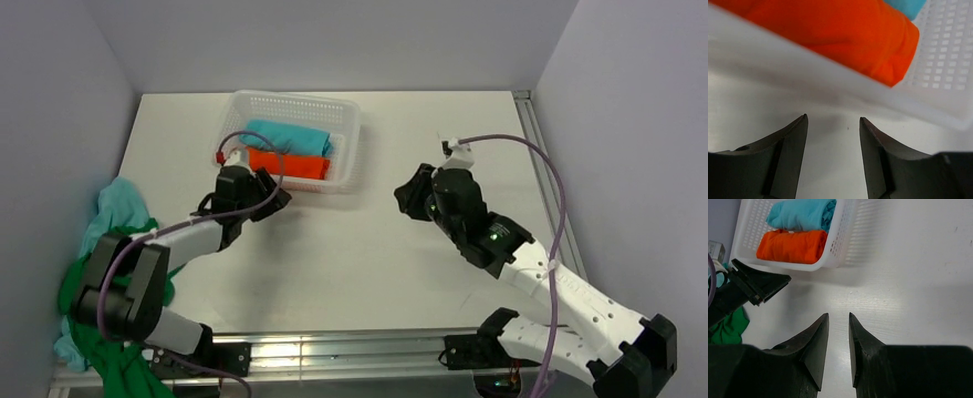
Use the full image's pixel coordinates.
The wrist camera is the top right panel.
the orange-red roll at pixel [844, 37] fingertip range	7.4 centimetres
